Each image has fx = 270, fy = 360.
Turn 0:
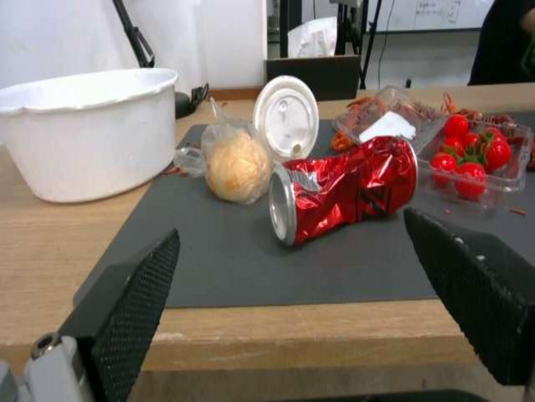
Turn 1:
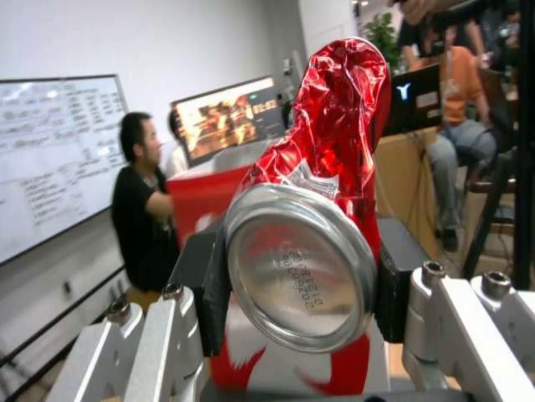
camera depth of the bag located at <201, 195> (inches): 14.0
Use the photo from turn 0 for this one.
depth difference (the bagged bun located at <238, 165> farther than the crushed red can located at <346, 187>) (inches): 2.1
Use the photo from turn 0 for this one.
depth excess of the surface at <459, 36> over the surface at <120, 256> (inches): 84.9
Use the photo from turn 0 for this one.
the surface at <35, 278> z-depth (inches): 9.4
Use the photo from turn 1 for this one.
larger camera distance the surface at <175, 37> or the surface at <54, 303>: surface at <175, 37>
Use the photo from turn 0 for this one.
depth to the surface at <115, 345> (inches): 3.0
